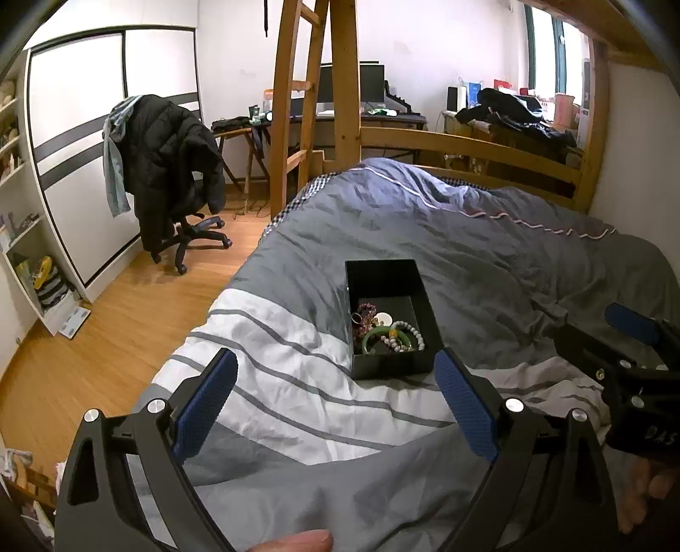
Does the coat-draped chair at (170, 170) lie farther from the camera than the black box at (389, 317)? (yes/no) yes
